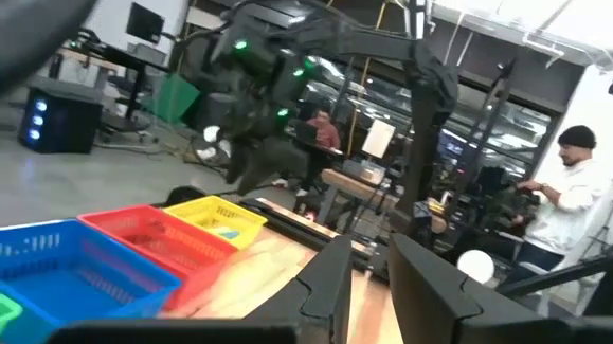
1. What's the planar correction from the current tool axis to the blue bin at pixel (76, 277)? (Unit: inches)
left by 12, then down by 6
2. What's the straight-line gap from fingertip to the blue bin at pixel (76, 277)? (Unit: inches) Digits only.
16
